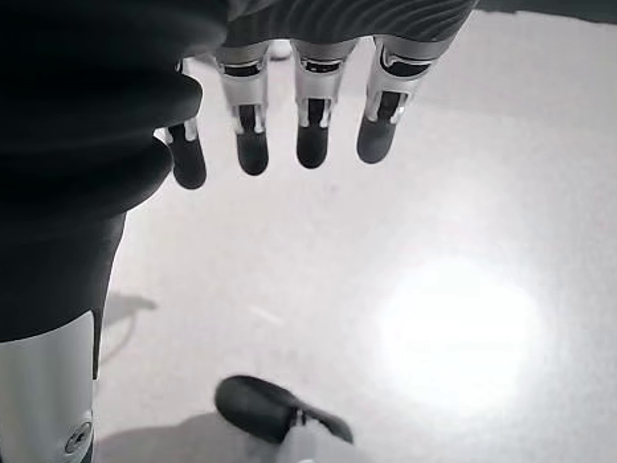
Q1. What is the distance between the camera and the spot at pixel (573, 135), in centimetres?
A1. 59.6 centimetres

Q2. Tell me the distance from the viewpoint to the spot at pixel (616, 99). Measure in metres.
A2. 0.604 metres

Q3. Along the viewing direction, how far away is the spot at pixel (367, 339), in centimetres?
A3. 55.5 centimetres

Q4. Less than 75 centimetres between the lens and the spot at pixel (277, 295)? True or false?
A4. true

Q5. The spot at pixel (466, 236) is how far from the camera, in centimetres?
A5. 57.5 centimetres

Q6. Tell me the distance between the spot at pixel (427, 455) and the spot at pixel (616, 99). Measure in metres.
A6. 0.552 metres

